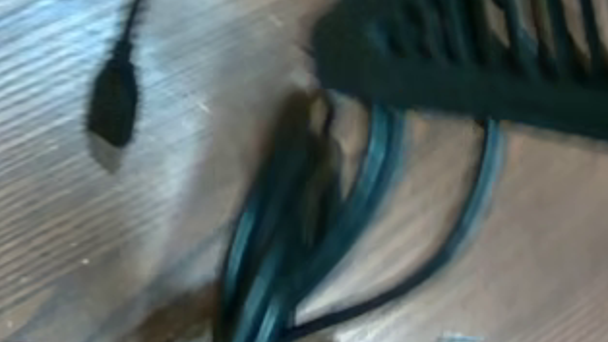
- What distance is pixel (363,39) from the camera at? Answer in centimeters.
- Maybe 11.8 cm.
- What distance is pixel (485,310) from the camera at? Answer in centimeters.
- Maybe 27.1 cm.
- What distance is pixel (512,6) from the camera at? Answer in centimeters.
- Maybe 10.6 cm.
